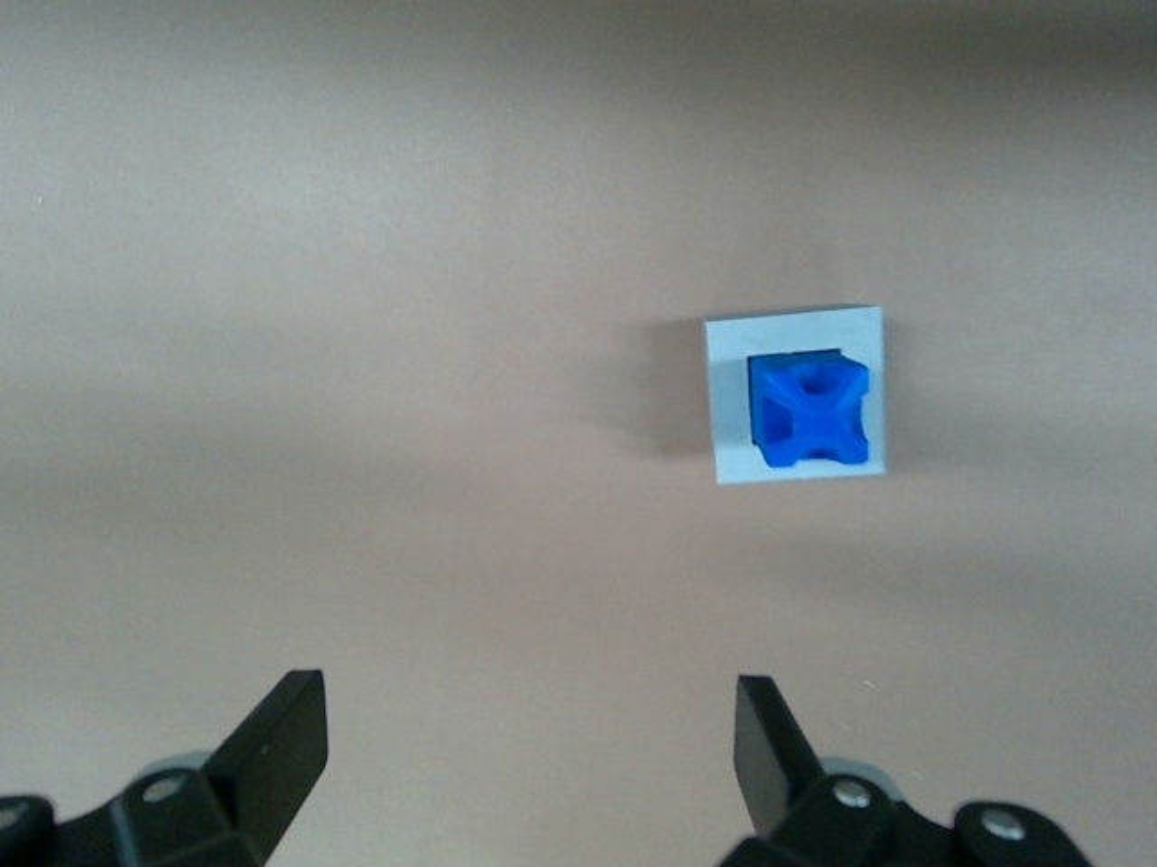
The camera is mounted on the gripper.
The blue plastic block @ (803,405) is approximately 5.6 cm in width.
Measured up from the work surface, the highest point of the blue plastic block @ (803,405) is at 9.5 cm.
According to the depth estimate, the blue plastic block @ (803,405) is 36.0 cm from the camera.
